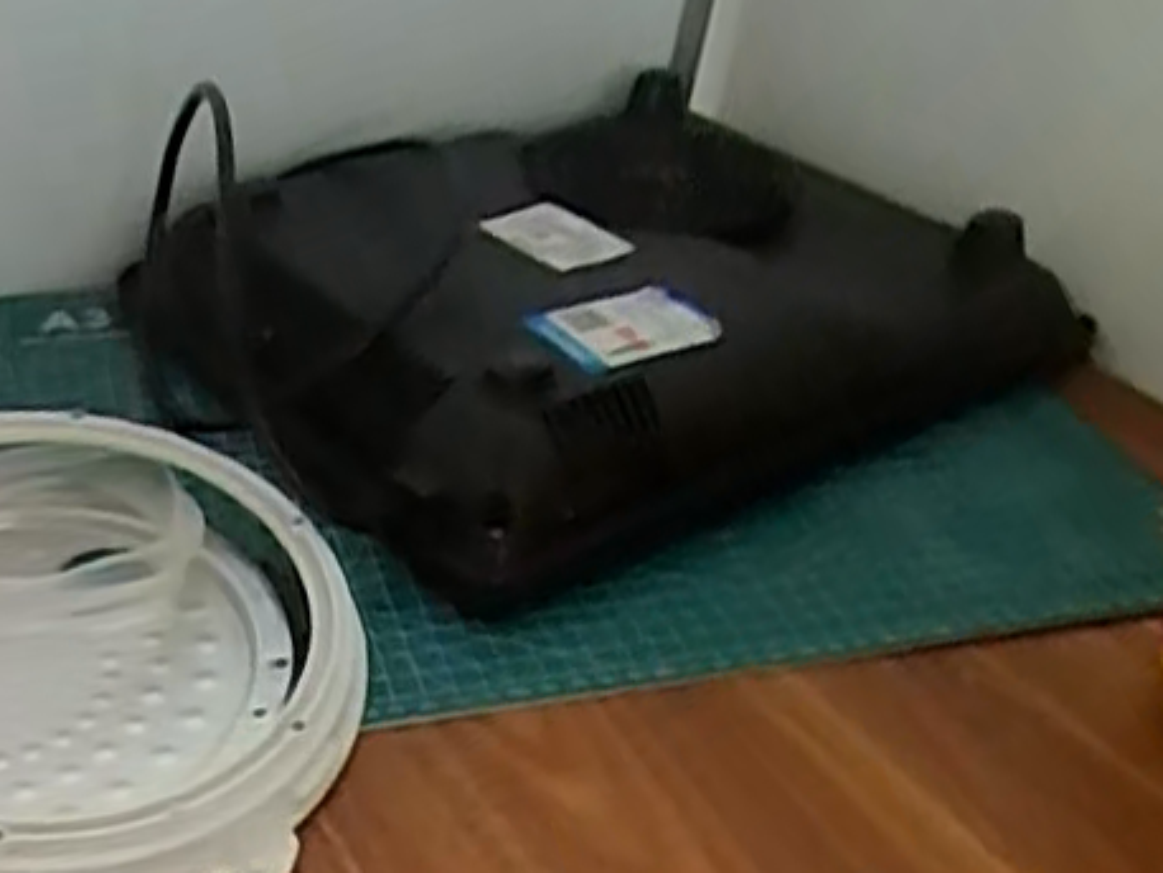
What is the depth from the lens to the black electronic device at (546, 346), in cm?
65.1
